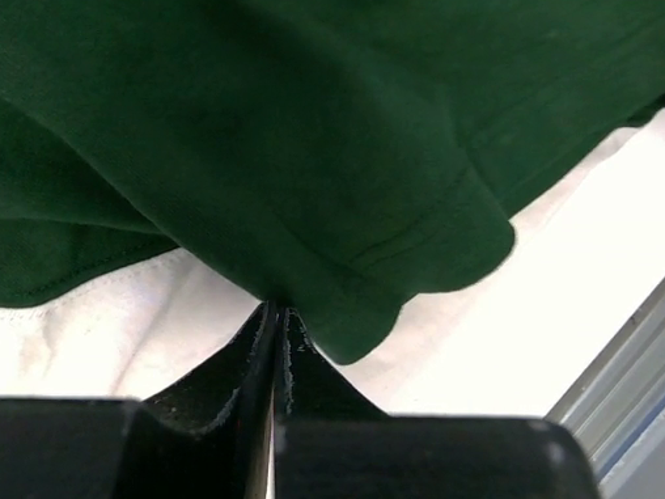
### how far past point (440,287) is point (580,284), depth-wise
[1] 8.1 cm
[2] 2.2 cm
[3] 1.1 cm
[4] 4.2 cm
[1] 8.1 cm

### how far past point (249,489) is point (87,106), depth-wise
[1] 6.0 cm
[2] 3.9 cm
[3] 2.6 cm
[1] 6.0 cm

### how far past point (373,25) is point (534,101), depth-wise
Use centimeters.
2.4 cm

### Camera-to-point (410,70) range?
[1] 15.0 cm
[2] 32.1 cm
[1] 15.0 cm

